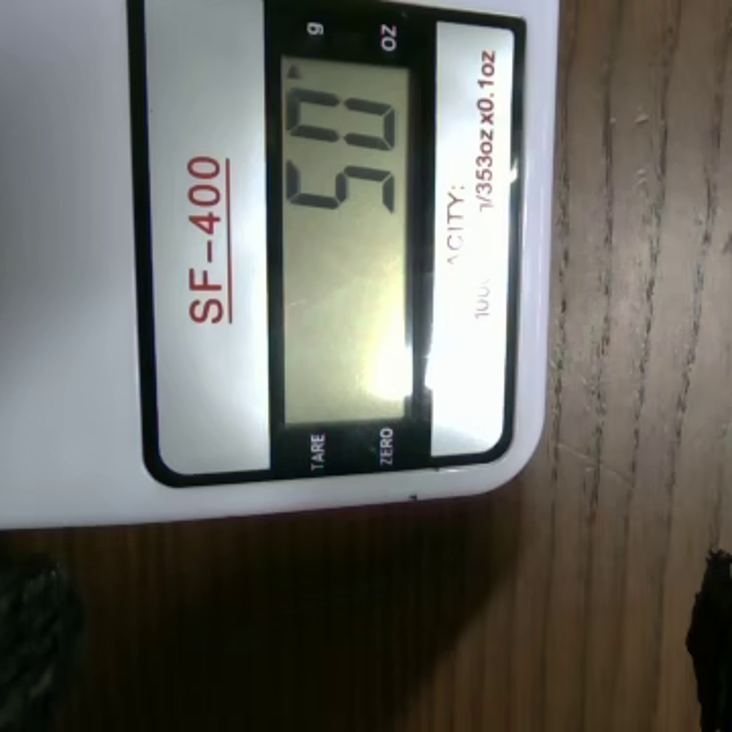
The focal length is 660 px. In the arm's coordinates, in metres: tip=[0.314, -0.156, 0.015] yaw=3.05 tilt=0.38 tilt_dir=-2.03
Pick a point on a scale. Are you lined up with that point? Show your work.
Scale: pixel (43, 306)
Spot straight below the gripper: (366, 534)
Error right in the image: about -0.045 m
Error up in the image: about 0.042 m
Image right, in the arm's axes = (cos(yaw), sin(yaw)) = (cos(3.05), sin(3.05)) = (-0.996, 0.091)
Image up, in the arm's axes = (-sin(yaw), cos(yaw)) = (-0.091, -0.996)
Move = error right * image right + error up * image up = -0.045 * (-0.996, 0.091) + 0.042 * (-0.091, -0.996) = (0.041, -0.046) m
New position = tip + move = (0.314, -0.156) + (0.041, -0.046) = (0.355, -0.202) m
Length of the move = sqrt(0.041^2 + (-0.046)^2) = 0.062 m
Lined up (within 0.02 m)? 0.062 >= 0.02, so no
